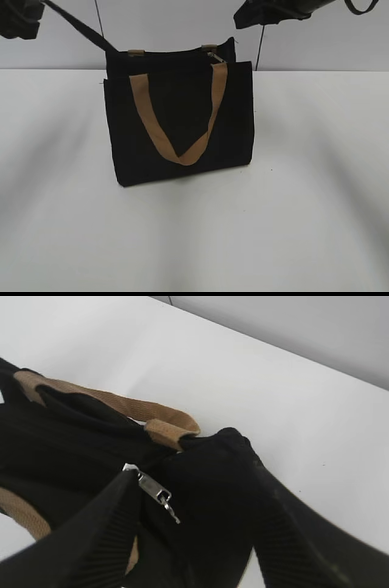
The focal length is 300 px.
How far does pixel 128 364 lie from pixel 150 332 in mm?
62

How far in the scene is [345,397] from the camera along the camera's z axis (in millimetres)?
343

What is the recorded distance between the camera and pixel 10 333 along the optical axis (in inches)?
22.91

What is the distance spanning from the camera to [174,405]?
0.413 meters

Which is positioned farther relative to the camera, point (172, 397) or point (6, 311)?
point (6, 311)

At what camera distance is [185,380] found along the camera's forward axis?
16.52 inches

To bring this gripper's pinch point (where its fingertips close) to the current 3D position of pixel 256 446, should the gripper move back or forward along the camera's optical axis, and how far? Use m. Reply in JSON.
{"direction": "forward", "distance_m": 0.240}

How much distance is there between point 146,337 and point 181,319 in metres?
0.060

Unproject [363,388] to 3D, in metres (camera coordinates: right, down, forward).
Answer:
(0.190, -0.048, 0.340)

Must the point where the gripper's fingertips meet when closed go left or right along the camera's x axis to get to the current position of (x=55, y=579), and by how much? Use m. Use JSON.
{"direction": "left", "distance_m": 0.025}

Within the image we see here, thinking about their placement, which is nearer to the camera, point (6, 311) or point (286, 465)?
point (286, 465)

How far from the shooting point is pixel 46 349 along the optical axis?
1.747 feet

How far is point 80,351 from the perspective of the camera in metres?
0.504

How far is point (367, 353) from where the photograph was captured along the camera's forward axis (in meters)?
0.332

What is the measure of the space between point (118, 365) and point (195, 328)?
5.22 inches

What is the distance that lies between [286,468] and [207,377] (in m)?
0.158

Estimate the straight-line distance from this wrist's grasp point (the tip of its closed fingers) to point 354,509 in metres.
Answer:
0.257

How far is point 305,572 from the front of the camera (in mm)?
66

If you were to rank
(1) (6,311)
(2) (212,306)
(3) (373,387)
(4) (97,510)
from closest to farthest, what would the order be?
(4) (97,510)
(3) (373,387)
(2) (212,306)
(1) (6,311)

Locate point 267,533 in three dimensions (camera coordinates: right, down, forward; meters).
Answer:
(0.023, 0.032, 0.095)

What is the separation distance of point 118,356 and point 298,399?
28.2cm

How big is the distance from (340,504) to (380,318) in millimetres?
189

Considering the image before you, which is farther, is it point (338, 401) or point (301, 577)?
point (338, 401)

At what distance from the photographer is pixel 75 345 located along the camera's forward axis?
1.677 feet

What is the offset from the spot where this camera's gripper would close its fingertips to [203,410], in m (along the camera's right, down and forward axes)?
(0.012, -0.053, 0.276)

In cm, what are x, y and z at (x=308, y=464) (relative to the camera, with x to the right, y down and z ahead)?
(12.6, 3.8, 33.7)

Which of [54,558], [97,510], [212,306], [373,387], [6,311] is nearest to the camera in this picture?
[54,558]
